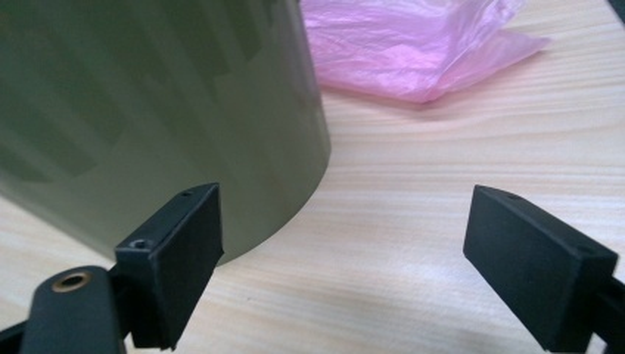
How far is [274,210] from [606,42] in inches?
8.94

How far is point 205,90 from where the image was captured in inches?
4.58

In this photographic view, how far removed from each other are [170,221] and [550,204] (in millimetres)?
146

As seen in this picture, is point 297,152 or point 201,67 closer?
point 201,67

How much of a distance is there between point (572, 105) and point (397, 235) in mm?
121

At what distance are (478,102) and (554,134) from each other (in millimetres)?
48

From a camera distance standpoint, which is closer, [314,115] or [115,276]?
[115,276]

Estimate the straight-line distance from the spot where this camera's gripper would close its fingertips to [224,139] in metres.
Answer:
0.053

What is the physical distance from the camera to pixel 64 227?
14.7 cm

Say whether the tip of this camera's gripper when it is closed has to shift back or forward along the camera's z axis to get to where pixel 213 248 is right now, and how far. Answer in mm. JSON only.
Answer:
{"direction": "back", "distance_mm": 25}

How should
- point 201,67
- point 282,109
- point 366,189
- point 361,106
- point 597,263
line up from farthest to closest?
point 361,106 → point 366,189 → point 282,109 → point 201,67 → point 597,263

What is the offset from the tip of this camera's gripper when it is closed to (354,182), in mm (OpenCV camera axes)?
(15, -4, 67)

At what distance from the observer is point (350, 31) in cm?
28.2

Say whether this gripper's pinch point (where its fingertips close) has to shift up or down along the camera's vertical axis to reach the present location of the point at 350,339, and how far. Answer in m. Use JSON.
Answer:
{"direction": "down", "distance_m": 0.054}

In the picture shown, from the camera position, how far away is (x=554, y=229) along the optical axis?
0.069m

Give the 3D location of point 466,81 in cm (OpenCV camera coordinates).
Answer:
(9.8, -6.0, 20.2)

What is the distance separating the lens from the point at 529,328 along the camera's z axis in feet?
0.241

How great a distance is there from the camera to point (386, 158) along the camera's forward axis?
0.607 ft

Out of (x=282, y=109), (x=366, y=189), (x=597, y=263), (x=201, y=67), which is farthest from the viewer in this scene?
(x=366, y=189)

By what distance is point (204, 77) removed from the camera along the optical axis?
0.373 feet

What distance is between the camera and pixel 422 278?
0.424 ft

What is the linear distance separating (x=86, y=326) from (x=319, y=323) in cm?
9.5

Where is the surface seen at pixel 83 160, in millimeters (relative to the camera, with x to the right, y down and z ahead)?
(-81, -6, 113)

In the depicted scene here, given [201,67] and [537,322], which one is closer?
[537,322]

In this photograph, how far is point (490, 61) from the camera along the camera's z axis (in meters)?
0.208

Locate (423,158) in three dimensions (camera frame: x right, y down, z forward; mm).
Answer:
(61, -10, 176)

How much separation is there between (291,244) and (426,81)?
0.134 m
